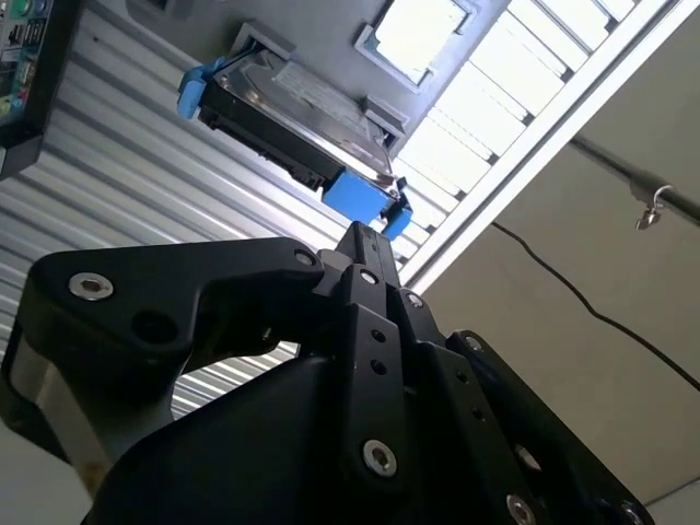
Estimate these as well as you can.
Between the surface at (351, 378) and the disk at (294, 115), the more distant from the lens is the disk at (294, 115).
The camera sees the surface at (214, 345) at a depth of 96 millimeters.
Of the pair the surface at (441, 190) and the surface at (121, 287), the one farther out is the surface at (441, 190).
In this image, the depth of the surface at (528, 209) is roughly 1262 millimeters.
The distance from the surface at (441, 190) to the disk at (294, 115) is 204 millimeters.
